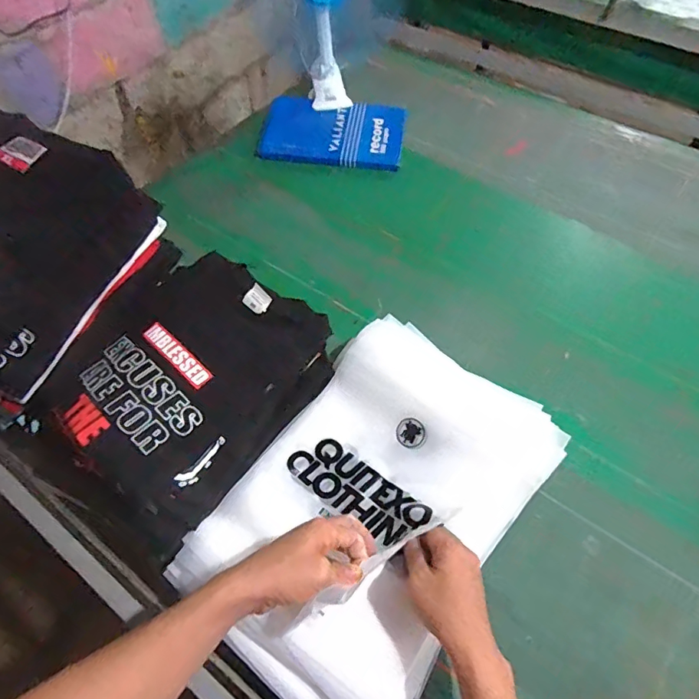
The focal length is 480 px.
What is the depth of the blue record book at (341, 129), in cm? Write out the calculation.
Edges: (262, 126), (402, 140)
Real size ≈ 29.1 cm
Apparent size = √((402 - 262)² + (140 - 126)²) = 141 px
Depth = focal length · real size / apparent size = 480 · 29.1 / 141 = 99.1 cm
